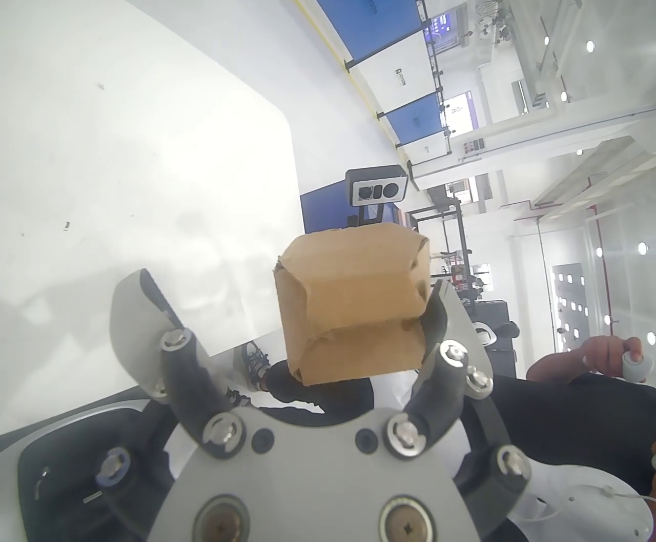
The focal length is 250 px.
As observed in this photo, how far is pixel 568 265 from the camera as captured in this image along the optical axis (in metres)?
5.427

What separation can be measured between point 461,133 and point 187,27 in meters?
5.866

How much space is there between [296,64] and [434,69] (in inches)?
106.18

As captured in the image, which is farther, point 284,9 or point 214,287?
point 284,9

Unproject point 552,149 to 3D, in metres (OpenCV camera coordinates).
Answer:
(4.437, -2.292, 4.299)

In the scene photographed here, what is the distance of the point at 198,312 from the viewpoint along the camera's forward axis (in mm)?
405

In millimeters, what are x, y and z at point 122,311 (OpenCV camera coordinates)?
(-63, 13, 77)

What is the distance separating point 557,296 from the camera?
555.4 centimetres

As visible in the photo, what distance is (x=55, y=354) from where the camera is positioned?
24.8cm

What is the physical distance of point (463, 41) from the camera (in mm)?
4534

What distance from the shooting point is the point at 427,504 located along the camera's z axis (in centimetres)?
4.7

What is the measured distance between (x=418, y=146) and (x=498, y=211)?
111.99 inches

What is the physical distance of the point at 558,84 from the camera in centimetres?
402.8

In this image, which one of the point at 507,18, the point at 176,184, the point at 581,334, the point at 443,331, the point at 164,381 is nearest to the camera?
the point at 164,381

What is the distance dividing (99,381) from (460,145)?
6.635m

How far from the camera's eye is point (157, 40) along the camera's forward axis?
0.390m

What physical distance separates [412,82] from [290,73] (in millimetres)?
2565

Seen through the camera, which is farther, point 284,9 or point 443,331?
point 284,9

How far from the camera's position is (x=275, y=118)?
2.188 ft

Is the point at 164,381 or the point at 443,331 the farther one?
the point at 443,331

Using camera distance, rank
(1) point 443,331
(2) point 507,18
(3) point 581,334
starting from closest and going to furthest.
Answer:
(1) point 443,331 → (2) point 507,18 → (3) point 581,334

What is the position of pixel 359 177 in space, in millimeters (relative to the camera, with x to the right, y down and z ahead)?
(45, -103, 270)

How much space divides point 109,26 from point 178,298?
42.7 cm
